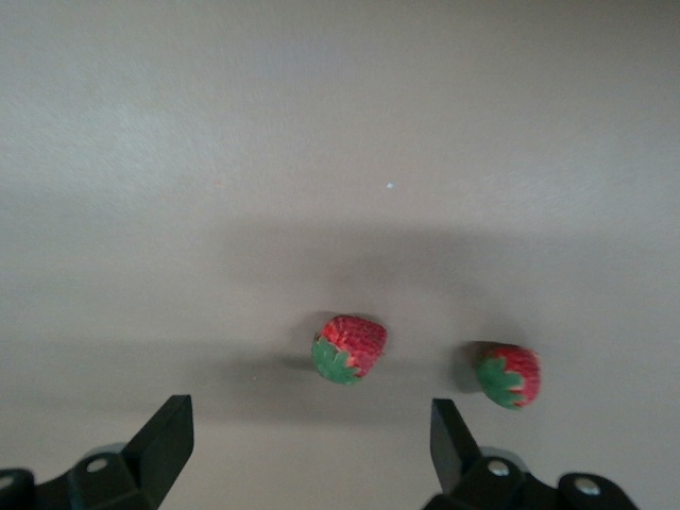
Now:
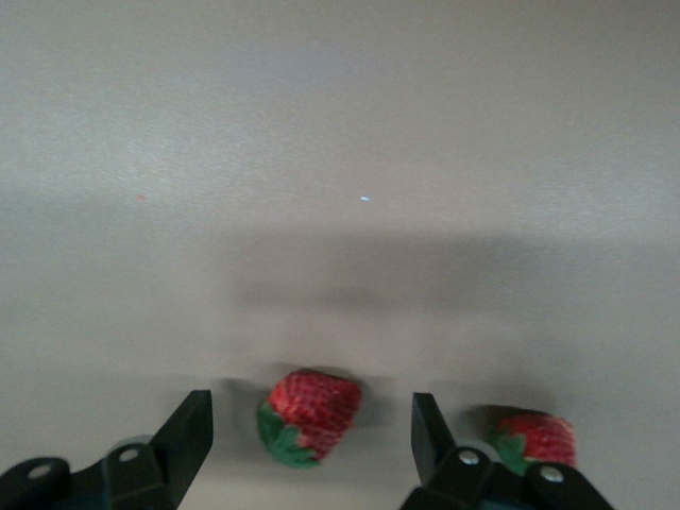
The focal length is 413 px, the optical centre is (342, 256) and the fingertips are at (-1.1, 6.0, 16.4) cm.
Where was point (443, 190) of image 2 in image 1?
[448, 180]
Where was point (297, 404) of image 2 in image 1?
[345, 336]
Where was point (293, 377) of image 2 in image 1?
[339, 319]
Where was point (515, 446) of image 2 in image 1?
[499, 364]
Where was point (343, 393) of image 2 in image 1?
[376, 330]
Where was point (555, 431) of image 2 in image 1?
[525, 354]
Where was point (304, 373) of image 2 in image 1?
[346, 316]
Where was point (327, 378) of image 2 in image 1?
[363, 320]
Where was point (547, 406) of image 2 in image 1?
[519, 341]
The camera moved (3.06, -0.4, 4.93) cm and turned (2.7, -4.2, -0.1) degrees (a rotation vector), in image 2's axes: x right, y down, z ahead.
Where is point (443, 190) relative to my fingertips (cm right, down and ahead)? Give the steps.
Same point in image 1: (448, 180)
Lens distortion: small
With the camera's turn undone = (448, 180) rotated by (-2.7, 4.2, 0.1) degrees = (480, 199)
Disparity in x = 480 - 443 = 37 px
Pixels from centre = 480 - 342 = 138 px
Depth = (focal length * move right - pixels from centre * move ahead) / disparity = (413 * 3.06 - 138 * 4.93) / 37 = (1263.78 - 680.34) / 37 = 583.44 / 37 = 15.8 cm
Right of the camera = (x - centre x) * depth / focal length = (443 - 342) * 15.8 / 413 = 3.9 cm
Down from the camera = (y - centre y) * depth / focal length = (190 - 256) * 15.8 / 413 = -2.5 cm
From the fingertips = (right, down, depth) - fingertips = (3.9, -2.5, 15.8) - (-1.1, 6.0, 16.4) = (5.0, -8.5, -0.6) cm
Between the fingers? no
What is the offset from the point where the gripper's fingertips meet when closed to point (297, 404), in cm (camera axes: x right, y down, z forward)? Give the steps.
Same point in image 1: (345, 336)
Lens distortion: small
With the camera's turn undone = (345, 336) rotated by (-2.7, 4.2, 0.1) degrees = (375, 357)
Disparity in x = 375 - 297 = 78 px
Pixels from centre = 375 - 342 = 33 px
Depth = (focal length * move right - pixels from centre * move ahead) / disparity = (413 * 3.06 - 33 * 4.93) / 78 = (1263.78 - 162.69) / 78 = 1101.09 / 78 = 14.1 cm
Right of the camera = (x - centre x) * depth / focal length = (297 - 342) * 14.1 / 413 = -1.5 cm
Down from the camera = (y - centre y) * depth / focal length = (404 - 256) * 14.1 / 413 = 5.1 cm
From the fingertips = (right, down, depth) - fingertips = (-1.5, 5.1, 14.1) - (-1.1, 6.0, 16.4) = (-0.4, -0.9, -2.3) cm
Between the fingers? maybe
